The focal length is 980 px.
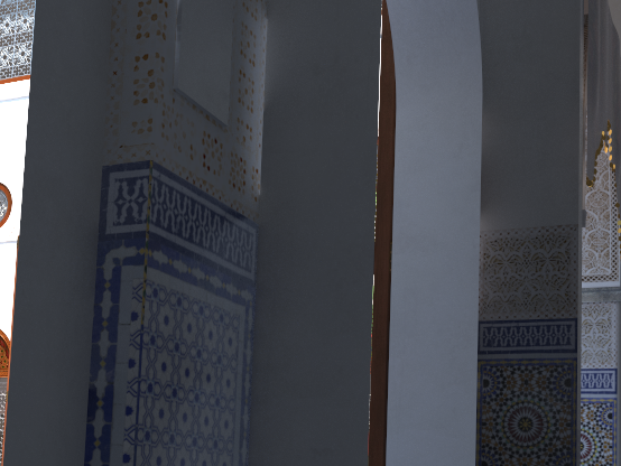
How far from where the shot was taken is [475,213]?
2034mm

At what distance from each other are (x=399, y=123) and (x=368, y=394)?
0.93 m

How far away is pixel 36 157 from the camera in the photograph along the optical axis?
110 centimetres

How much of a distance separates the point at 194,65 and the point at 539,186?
5.67 ft

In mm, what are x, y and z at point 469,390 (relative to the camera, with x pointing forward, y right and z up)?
(1945, 312, -311)

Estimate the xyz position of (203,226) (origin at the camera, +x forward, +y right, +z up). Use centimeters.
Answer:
(131, -14, 1)

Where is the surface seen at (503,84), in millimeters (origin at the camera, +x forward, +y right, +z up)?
(2961, 547, 414)

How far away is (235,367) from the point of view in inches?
53.9

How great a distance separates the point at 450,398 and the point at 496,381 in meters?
0.83

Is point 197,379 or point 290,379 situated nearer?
point 197,379

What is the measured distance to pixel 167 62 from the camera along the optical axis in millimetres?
1254

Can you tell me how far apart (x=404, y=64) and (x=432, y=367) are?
644mm

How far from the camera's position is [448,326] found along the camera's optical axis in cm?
199

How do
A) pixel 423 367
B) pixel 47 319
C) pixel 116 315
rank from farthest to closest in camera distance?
pixel 423 367, pixel 116 315, pixel 47 319

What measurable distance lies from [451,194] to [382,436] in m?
0.58

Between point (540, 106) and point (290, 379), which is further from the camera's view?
point (540, 106)

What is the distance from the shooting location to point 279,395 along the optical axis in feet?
4.56

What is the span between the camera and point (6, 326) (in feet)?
23.0

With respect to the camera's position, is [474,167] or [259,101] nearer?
[259,101]

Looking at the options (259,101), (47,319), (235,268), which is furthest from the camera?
(259,101)

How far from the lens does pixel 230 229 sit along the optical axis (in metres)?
1.38

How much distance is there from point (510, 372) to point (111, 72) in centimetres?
178

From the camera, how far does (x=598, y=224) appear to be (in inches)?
150
